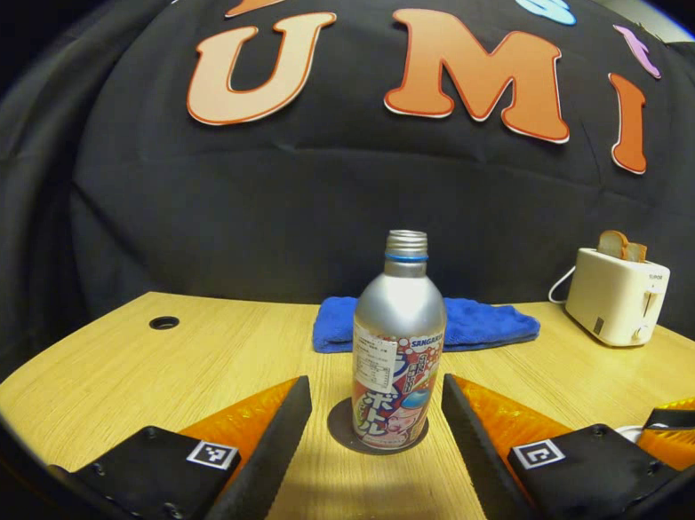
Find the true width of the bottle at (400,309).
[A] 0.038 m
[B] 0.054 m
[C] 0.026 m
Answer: B
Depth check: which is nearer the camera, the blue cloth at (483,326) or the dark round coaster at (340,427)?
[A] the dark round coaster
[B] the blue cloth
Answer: A
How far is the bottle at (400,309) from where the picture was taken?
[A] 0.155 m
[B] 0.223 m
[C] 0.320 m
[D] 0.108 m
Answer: A
